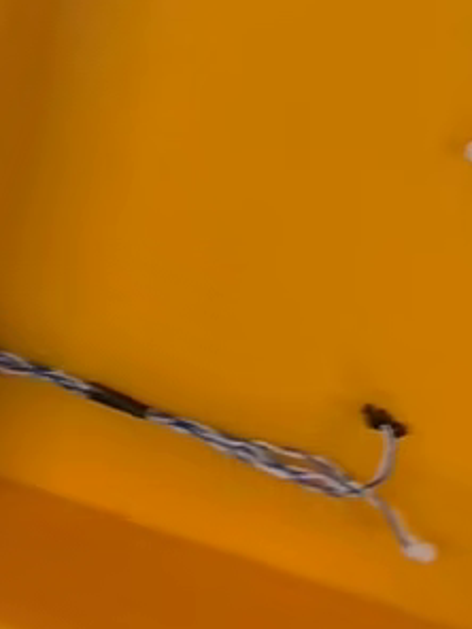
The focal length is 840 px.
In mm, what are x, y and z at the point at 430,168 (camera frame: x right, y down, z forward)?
(53, -39, 235)

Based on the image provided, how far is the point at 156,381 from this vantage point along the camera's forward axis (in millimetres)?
253

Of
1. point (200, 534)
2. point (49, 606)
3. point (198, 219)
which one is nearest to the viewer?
point (49, 606)

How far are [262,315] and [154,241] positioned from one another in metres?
0.04

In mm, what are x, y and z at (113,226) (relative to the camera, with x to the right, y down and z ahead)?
(-35, -25, 244)

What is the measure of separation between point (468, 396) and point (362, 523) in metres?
0.05

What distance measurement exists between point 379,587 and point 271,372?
3.15 inches

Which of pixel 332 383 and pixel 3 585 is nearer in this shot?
pixel 3 585

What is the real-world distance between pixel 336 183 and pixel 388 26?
0.04m

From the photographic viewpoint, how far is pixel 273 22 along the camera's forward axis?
0.23 metres

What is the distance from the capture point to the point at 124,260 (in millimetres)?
246

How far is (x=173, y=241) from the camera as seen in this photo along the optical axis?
244mm

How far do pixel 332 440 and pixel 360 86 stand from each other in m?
0.10

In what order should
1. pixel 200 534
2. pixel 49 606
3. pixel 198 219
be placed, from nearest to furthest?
pixel 49 606 → pixel 198 219 → pixel 200 534

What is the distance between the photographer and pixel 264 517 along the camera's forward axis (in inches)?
10.30

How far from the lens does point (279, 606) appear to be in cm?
25.2

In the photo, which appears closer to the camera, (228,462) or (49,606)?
(49,606)

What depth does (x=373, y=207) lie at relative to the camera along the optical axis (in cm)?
23.8

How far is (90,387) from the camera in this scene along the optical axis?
250 mm

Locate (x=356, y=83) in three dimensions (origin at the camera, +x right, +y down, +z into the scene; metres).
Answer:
(0.032, -0.061, 0.231)

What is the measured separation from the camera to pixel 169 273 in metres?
0.25

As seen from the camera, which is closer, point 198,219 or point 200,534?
point 198,219

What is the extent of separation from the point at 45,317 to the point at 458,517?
5.53 inches
